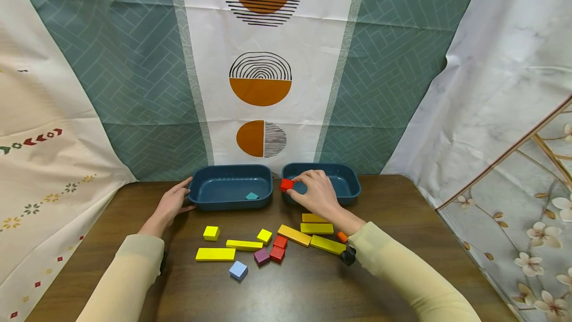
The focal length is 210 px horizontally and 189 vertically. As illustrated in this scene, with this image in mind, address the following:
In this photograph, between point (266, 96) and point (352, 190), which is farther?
point (352, 190)

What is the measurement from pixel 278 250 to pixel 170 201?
11.80 inches

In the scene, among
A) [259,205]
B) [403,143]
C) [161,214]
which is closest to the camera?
[161,214]

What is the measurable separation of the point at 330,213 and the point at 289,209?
0.688 ft

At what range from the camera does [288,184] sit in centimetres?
54.6

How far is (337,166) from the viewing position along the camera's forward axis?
730mm

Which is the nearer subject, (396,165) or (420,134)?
(420,134)

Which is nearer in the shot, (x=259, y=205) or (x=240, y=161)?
(x=259, y=205)

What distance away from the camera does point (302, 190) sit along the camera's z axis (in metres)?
0.54

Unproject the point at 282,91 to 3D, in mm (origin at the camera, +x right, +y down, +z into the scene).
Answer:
(-17, -203, 550)

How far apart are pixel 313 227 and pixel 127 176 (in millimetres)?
588

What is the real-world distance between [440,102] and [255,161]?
0.60 meters

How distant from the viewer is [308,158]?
2.343 feet

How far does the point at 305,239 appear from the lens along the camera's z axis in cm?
55.5

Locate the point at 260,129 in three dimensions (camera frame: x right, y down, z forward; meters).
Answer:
(-0.083, -0.105, 0.619)

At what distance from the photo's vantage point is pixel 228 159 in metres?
0.69

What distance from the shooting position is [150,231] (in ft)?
1.46

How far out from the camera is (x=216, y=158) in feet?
2.22

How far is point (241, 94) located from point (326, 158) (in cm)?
35.6

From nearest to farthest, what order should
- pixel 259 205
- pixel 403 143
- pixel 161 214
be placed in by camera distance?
pixel 161 214 → pixel 259 205 → pixel 403 143

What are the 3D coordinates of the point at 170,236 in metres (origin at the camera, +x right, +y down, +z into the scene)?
(-0.311, 0.219, 0.555)

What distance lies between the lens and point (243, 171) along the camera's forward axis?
29.23 inches

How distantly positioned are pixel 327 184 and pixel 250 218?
26.1 centimetres
